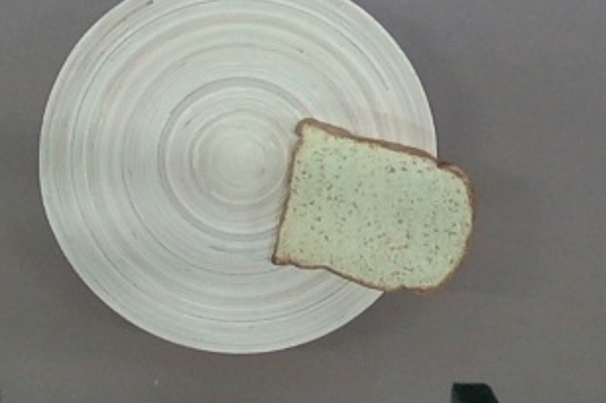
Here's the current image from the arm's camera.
Input: Is the bread slice thinner than 6.2 cm across? Write 1 for yes and 0 for no.
Output: 0
Input: Seen from the wrist camera, is moving the bread slice toward the plate @ <181, 95> a move to the right or to the left?
Output: Left.
Input: To get to the plate @ <181, 95>, does the bread slice need to travel up or down in the frame?
Output: Up.
